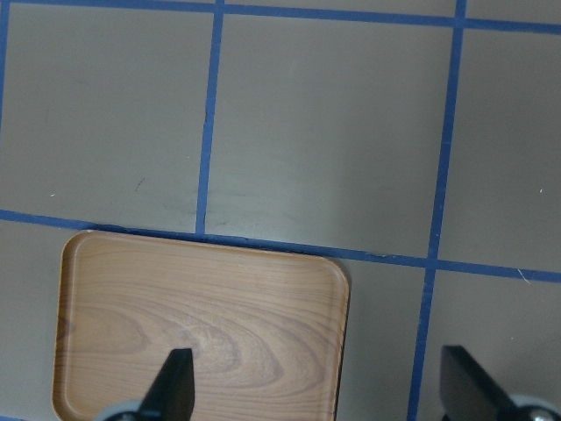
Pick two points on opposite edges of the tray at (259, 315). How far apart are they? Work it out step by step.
True span ~ 31.6 cm
Opposite edges: (58, 324), (342, 344)
Span in the image = sqrt((342 - 58)**2 + (344 - 324)**2) = 285 px
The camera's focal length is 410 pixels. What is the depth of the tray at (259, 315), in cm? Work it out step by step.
Depth = focal length * true span / span in the image = 410 * 31.6 / 285 = 45.5 cm
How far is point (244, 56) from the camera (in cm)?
42.7
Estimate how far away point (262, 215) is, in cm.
43.3
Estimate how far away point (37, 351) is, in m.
0.463
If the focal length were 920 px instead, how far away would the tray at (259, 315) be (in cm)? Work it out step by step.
Depth = focal length * true span / span in the image = 920 * 31.6 / 285 = 102.0 cm
